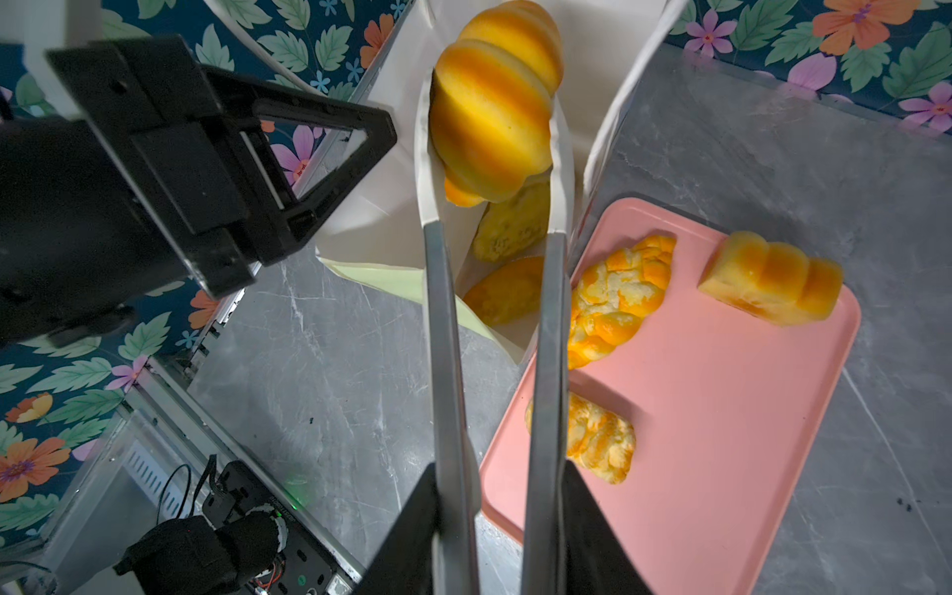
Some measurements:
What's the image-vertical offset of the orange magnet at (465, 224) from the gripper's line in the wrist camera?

I don't see the orange magnet anywhere in the frame.

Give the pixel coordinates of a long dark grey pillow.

I don't see any long dark grey pillow in this image.

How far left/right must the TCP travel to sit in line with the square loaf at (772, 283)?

Around 24.6 cm to the right.

